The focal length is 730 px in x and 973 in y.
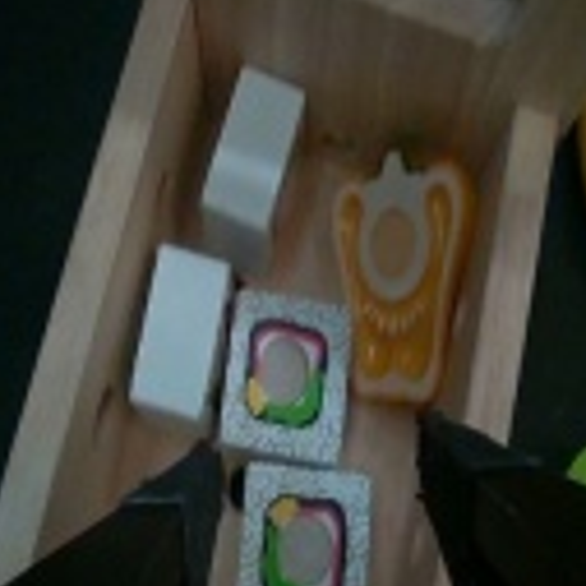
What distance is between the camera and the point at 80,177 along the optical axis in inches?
9.98

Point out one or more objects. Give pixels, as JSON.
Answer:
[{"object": "wooden tray", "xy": [182, 99]}]

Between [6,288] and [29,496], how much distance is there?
0.09 m

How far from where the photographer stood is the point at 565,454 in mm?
232

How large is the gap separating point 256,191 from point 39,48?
105 mm

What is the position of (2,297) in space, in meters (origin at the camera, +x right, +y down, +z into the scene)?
(-0.097, 0.001, 0.244)

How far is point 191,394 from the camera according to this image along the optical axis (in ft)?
0.66

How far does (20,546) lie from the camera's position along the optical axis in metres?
0.16

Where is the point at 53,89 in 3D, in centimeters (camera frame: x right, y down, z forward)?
(-8.5, -5.4, 26.1)

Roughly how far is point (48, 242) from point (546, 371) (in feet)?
0.56

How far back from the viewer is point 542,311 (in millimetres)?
243

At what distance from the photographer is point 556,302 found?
0.24 metres

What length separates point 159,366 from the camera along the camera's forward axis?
0.668ft

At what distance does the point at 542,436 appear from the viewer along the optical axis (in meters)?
0.23
